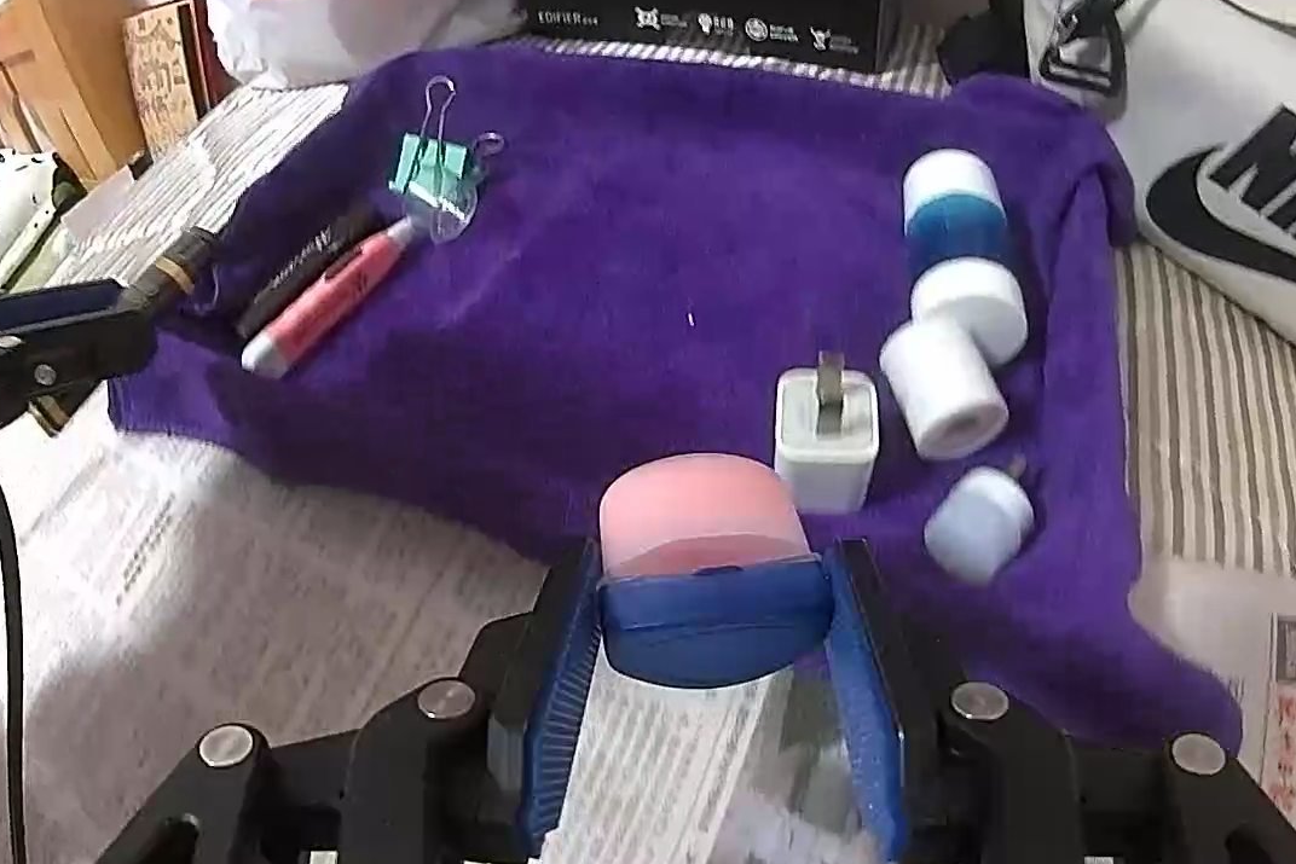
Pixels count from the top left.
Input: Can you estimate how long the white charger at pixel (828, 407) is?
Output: 1.7 inches.
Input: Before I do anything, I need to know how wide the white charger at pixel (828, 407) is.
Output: 1.0 inches.
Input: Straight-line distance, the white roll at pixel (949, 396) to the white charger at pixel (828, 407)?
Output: 1.4 inches.
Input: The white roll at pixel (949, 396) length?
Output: 1.7 inches.
